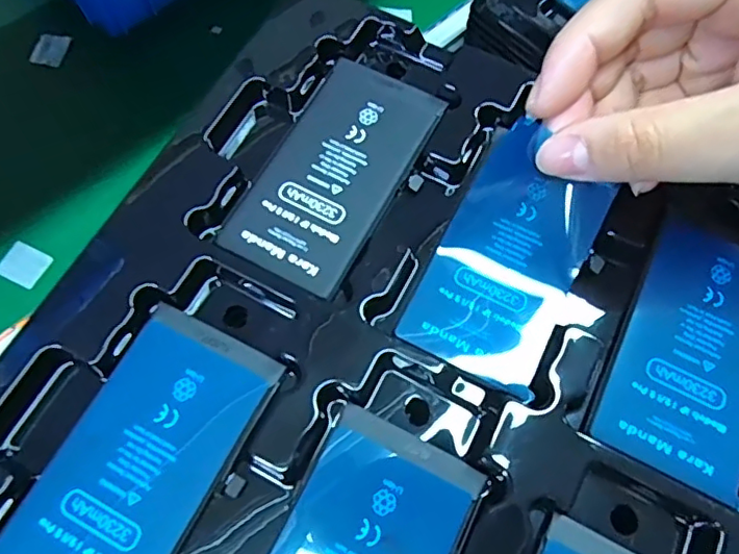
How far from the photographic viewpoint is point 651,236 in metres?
0.19

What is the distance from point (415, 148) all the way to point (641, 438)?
11.4 centimetres

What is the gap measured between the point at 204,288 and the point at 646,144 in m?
0.14

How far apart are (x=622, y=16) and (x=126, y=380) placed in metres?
0.17

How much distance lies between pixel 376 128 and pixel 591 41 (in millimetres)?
75

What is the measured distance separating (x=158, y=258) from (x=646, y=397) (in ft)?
0.49

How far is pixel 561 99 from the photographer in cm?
17.1

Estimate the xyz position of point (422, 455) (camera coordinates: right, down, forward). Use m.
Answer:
(0.015, 0.050, 0.166)

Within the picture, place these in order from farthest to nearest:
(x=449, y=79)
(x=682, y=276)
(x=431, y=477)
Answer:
1. (x=449, y=79)
2. (x=682, y=276)
3. (x=431, y=477)

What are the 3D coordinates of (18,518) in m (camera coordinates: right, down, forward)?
(-0.093, 0.064, 0.158)

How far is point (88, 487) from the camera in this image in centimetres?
16.1

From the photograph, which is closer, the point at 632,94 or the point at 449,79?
the point at 632,94

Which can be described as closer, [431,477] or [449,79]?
[431,477]

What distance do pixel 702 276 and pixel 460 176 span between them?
83mm

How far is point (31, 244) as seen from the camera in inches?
12.90

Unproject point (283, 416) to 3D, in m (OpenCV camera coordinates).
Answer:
(-0.024, 0.039, 0.167)

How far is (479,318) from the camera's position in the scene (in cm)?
18.2

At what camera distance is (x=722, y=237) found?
7.60 inches

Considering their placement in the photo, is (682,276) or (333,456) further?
(682,276)

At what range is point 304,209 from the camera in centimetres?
19.5

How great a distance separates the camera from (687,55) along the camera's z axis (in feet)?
0.60

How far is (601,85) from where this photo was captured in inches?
7.10

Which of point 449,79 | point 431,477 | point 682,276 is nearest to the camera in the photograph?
point 431,477
